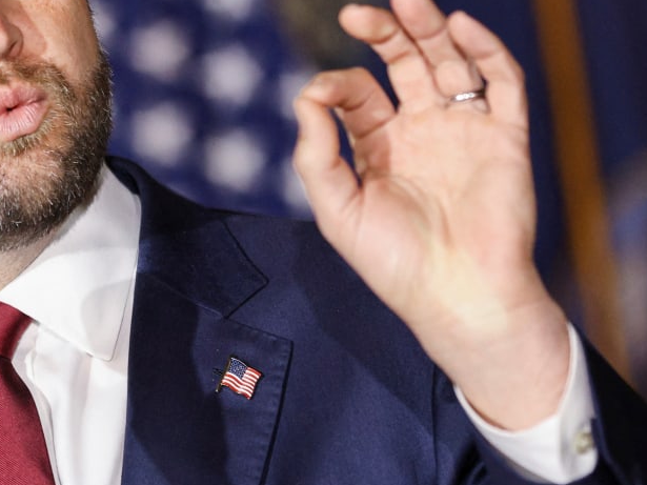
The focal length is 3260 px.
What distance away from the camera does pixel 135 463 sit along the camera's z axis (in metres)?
2.78

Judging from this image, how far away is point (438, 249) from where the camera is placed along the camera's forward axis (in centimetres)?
247

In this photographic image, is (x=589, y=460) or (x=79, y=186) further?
(x=79, y=186)

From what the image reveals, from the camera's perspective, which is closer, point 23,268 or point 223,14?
point 23,268

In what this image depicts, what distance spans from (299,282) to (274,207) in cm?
349

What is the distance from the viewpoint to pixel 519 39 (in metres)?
6.37

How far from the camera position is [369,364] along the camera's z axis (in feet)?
9.51

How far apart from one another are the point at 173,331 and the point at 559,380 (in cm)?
64

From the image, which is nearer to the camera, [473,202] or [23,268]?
[473,202]

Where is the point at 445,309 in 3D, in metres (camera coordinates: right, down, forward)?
(0.09, 0.05, 2.41)

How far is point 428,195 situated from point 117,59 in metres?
4.12

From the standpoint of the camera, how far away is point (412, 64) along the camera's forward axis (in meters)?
2.60

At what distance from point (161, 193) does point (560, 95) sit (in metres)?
3.13

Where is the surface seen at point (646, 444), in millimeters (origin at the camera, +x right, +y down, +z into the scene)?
(237, 148, 2414)

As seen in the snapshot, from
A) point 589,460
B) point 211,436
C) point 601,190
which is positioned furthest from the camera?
point 601,190

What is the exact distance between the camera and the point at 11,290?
119 inches

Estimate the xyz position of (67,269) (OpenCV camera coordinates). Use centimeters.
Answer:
(-24, 3, 303)

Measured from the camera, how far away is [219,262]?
3.08 m

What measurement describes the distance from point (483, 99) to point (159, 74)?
13.4ft

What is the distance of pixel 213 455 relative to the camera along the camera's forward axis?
2787 mm

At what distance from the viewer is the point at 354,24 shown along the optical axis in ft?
8.29

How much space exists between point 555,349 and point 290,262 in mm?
739

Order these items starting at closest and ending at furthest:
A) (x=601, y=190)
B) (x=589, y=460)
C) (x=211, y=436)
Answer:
(x=589, y=460)
(x=211, y=436)
(x=601, y=190)
